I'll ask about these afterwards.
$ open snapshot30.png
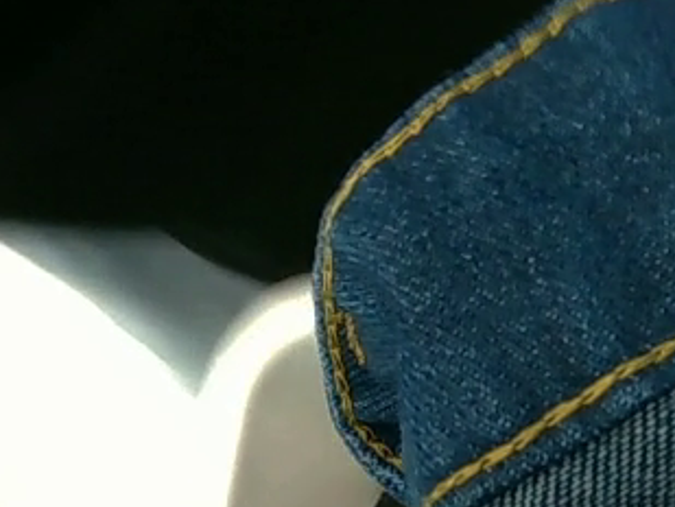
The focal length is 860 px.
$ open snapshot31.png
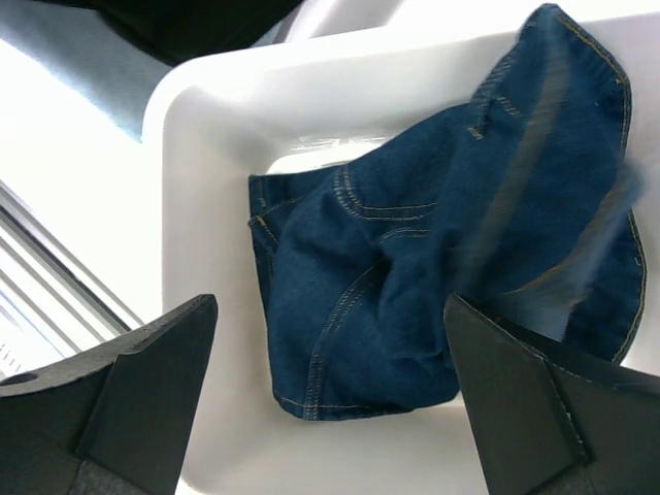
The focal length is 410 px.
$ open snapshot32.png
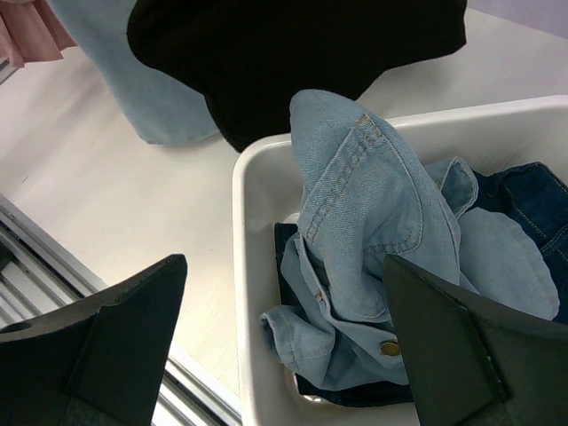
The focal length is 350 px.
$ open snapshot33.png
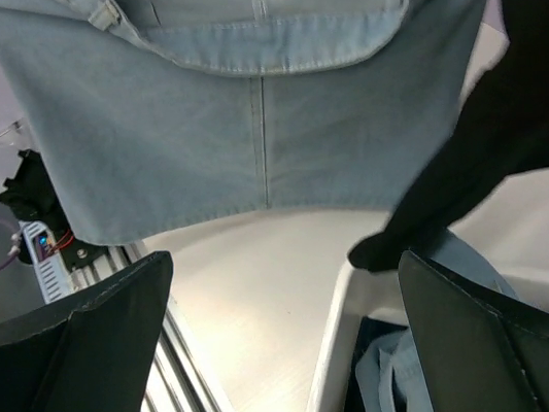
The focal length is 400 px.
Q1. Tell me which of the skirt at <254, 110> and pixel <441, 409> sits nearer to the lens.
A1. Should be pixel <441, 409>.

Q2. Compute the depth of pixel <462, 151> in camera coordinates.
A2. The camera is 252 mm from pixel <462, 151>.

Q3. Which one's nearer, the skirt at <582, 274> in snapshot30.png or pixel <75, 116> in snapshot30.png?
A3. Closer: the skirt at <582, 274> in snapshot30.png

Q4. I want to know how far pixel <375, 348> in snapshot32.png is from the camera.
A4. Depth: 287 mm.

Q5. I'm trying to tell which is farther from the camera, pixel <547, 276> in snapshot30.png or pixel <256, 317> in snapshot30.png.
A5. Pixel <256, 317> in snapshot30.png is the more distant one.

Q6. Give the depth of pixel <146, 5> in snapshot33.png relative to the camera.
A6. That's 304 mm.

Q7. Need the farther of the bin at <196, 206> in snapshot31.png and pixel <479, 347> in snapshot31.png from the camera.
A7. The bin at <196, 206> in snapshot31.png is deeper.

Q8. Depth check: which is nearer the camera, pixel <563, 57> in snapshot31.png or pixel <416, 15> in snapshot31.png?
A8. Closer: pixel <563, 57> in snapshot31.png

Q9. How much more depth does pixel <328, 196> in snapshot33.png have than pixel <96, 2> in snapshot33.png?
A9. Close to 215 mm.

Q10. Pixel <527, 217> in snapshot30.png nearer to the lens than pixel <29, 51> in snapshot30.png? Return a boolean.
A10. True

